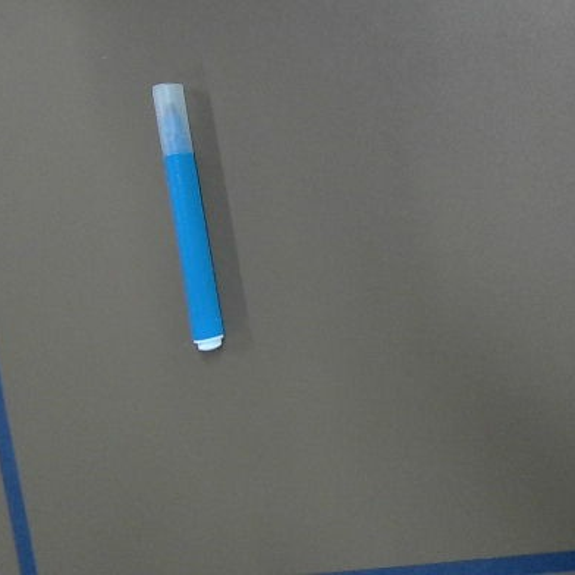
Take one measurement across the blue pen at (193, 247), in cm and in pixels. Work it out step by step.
Real span ≈ 13.3 cm
Endpoints: (167, 84), (210, 349)
Apparent span = sqrt((210 - 167)^2 + (349 - 84)^2) = 268 px
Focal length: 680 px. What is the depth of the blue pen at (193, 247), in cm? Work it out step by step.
Depth = focal length * real span / apparent span = 680 * 13.3 / 268 = 33.7 cm
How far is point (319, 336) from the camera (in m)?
0.337
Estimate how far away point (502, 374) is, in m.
0.323
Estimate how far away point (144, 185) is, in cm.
34.9
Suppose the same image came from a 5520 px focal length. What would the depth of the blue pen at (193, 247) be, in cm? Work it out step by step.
Depth = focal length * real span / apparent span = 5520 * 13.3 / 268 = 273.9 cm
